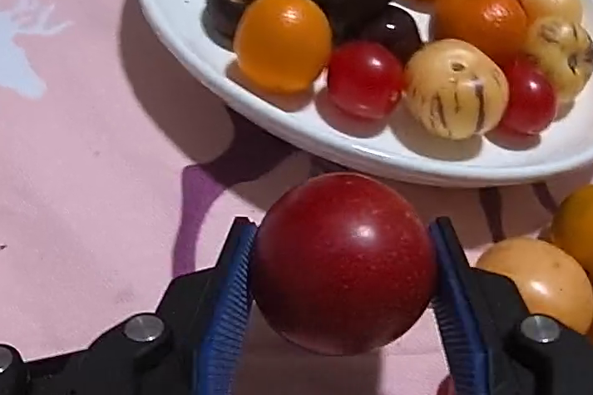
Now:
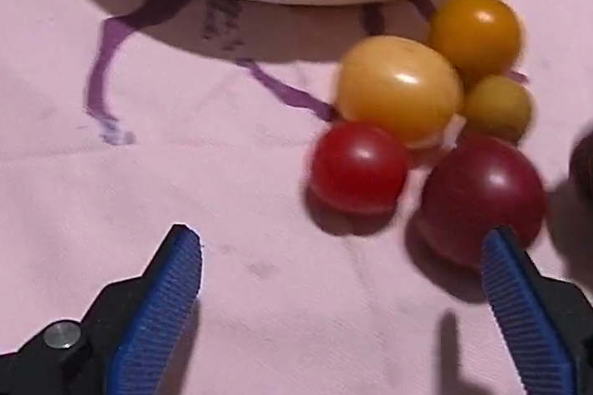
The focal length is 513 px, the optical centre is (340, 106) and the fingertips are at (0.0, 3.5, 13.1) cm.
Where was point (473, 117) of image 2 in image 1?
out of view
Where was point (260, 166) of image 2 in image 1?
[387, 388]
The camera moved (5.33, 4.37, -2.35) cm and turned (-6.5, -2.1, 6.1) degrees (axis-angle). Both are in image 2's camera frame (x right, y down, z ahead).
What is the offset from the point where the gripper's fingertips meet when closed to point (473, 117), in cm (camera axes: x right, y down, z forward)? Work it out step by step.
Match in image 1: out of view, so can't triangulate
Estimated depth ~ 17.1 cm
Right of the camera ~ 4.6 cm
Down from the camera ~ 0.4 cm
From the fingertips = (right, down, depth) - fingertips = (4.6, 0.4, 17.1) - (0.0, 3.5, 13.1) = (4.6, -3.1, 4.0) cm
Would the fingertips close on that exact spot? no
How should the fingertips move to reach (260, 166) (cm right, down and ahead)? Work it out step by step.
Match in image 1: (387, 388)
Lens distortion: large, but it has little effect on this depth
With the camera's turn undone = (387, 388) rotated by (6.5, 2.1, -6.1) degrees = (428, 311)
Disparity in x = 428 - 260 = 168 px
Pixels from centre = 428 - 340 = 88 px
Depth = (focal length * move right - pixels from centre * move ahead) / disparity = (513 * 5.33 - 88 * (-2.35)) / 168 = (2734.29 - (-206.8)) / 168 = 2941.09 / 168 = 17.5 cm
Right of the camera = (x - centre x) * depth / focal length = (260 - 340) * 17.5 / 513 = -2.7 cm
Down from the camera = (y - centre y) * depth / focal length = (166 - 106) * 17.5 / 513 = 2.0 cm
From the fingertips = (right, down, depth) - fingertips = (-2.7, 2.0, 17.5) - (0.0, 3.5, 13.1) = (-2.7, -1.5, 4.4) cm
Would the fingertips close on that exact spot? no
